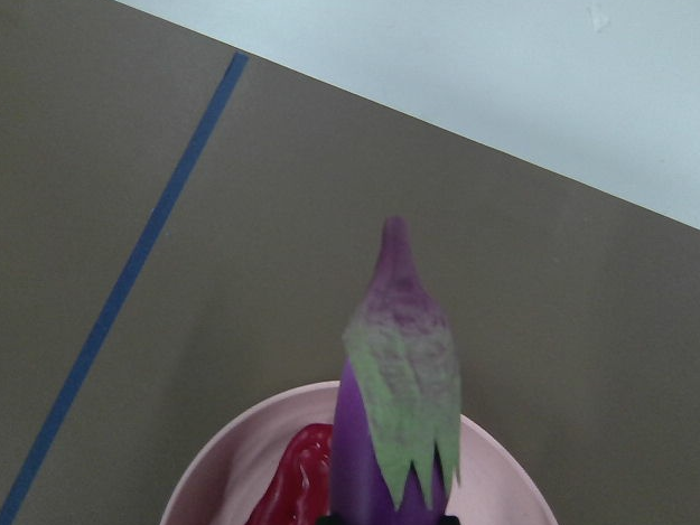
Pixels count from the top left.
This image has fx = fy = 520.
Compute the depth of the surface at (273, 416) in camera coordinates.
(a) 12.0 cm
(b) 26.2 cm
b
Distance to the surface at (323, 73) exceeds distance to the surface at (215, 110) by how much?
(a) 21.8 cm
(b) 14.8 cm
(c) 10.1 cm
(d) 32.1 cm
c
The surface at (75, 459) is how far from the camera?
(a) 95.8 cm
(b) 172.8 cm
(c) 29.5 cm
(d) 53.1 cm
c
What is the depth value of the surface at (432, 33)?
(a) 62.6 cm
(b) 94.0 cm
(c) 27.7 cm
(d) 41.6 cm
d
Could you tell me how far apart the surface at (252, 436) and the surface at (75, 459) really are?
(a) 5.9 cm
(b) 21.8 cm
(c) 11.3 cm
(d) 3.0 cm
c
